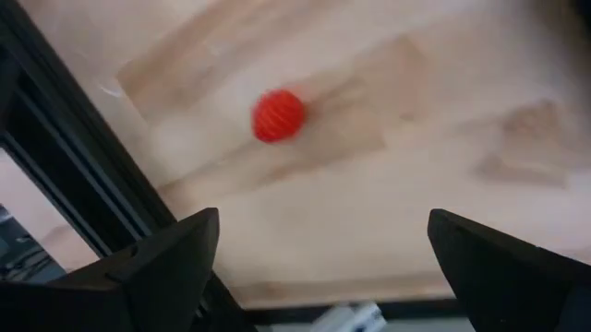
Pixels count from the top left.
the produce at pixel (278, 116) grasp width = 0.029 metres
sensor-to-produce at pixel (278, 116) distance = 0.153 metres
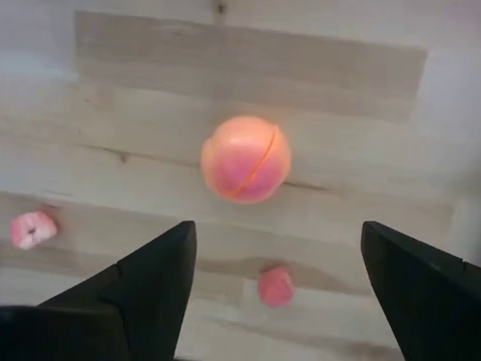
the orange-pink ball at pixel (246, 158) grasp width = 0.052 metres
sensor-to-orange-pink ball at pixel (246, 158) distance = 0.175 metres
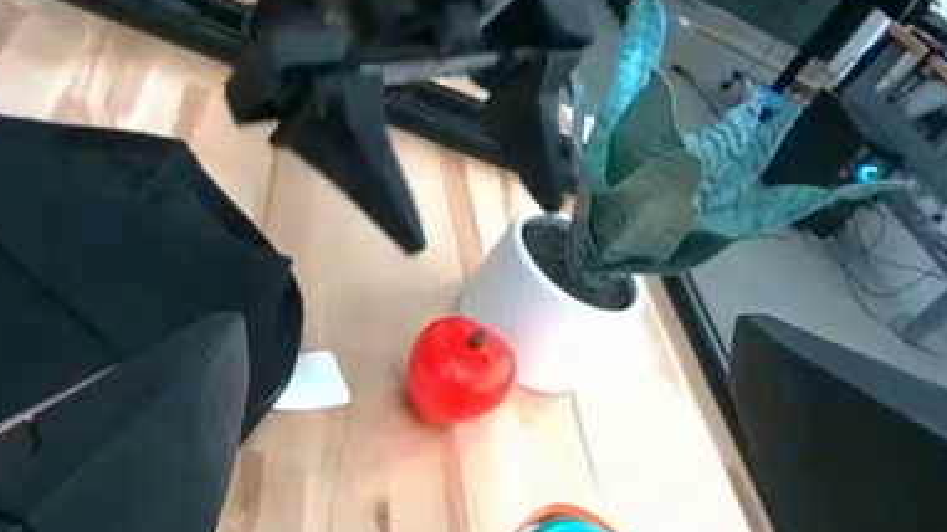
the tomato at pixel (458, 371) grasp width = 0.058 metres
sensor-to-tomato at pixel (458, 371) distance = 0.418 metres
